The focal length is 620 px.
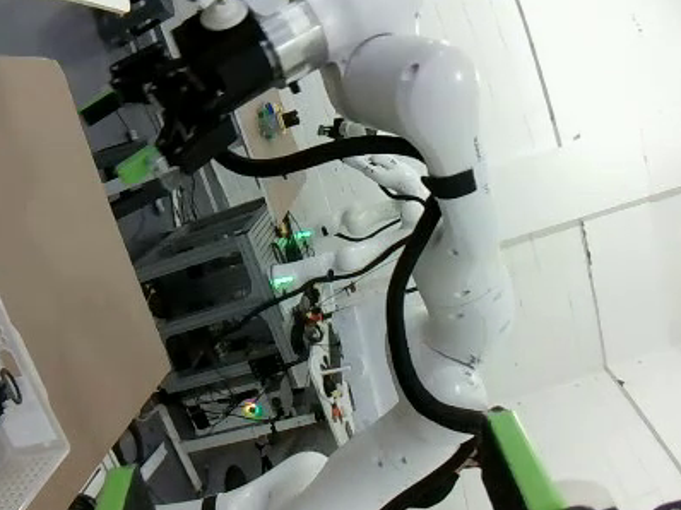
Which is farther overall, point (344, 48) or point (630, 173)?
point (630, 173)

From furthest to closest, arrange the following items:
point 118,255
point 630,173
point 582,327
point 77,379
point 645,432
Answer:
point 582,327
point 630,173
point 645,432
point 118,255
point 77,379

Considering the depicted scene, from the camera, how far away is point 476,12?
3723 mm

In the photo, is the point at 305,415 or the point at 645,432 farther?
the point at 645,432

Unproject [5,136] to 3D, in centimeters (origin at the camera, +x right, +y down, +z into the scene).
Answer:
(-46.5, -17.1, 77.4)

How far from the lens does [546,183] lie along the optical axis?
4031mm

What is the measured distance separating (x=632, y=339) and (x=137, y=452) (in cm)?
355.7

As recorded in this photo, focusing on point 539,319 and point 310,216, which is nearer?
point 310,216

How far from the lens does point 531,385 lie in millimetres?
4473

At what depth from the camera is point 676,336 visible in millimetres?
4246

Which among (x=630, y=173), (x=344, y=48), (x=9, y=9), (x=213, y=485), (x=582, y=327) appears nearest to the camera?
(x=344, y=48)

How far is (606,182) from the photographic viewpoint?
13.059 ft

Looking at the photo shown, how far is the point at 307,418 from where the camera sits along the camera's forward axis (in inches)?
107.41

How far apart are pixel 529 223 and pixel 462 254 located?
12.188 ft

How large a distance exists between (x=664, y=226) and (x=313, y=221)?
2472mm

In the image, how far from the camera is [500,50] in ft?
12.41

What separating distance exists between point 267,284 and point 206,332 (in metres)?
0.59

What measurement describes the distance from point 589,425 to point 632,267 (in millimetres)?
1148

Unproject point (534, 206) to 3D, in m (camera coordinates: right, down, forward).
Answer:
(1.319, -0.334, 4.086)

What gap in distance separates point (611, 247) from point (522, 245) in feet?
2.16

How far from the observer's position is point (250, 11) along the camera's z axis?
0.51 metres

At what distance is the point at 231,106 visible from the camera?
53.0 centimetres

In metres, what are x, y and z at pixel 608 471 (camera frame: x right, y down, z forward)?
(1.689, 1.328, 3.484)
